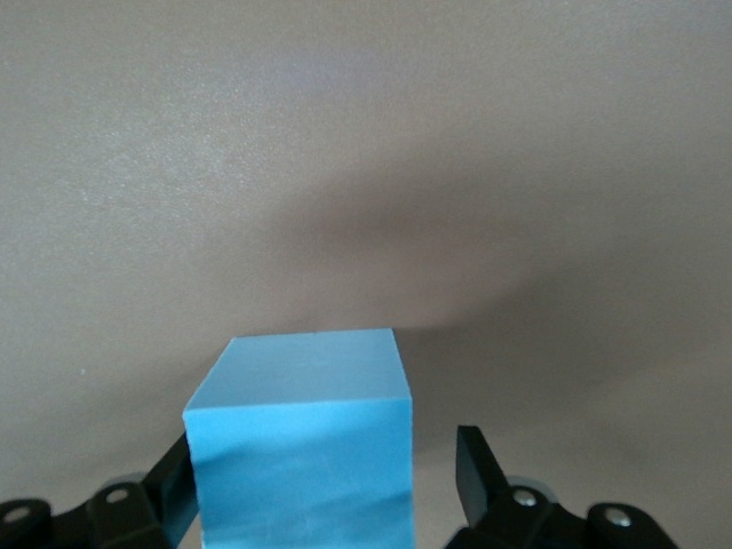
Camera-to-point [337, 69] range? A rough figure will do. 16 centimetres.
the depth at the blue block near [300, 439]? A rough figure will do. 12 centimetres.
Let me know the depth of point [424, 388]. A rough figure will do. 18 centimetres.
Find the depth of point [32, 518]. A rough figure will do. 10 centimetres.
